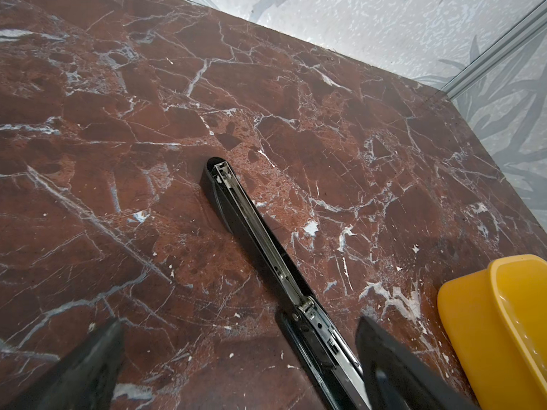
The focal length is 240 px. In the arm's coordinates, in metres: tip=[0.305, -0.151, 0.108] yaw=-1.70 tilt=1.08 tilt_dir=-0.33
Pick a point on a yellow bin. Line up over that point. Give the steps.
Yellow bin: at (525, 295)
Where the gripper would land: (186, 347)
Error right in the image ~ 0.405 m
Error up in the image ~ 0.054 m
Image right, in the arm's axes = (cos(yaw), sin(yaw)) = (cos(-1.70), sin(-1.70)) = (-0.129, -0.992)
Image up, in the arm's axes = (-sin(yaw), cos(yaw)) = (0.992, -0.129)
Move = error right * image right + error up * image up = 0.405 * (-0.129, -0.992) + 0.054 * (0.992, -0.129) = (0.001, -0.409) m
Target = tip + move = (0.305, -0.151) + (0.001, -0.409) = (0.306, -0.560) m
Distance to move = sqrt(0.001**2 + (-0.409)**2) = 0.409 m
Lined up to begin with (within 0.02 m)? 0.409 >= 0.02, so no
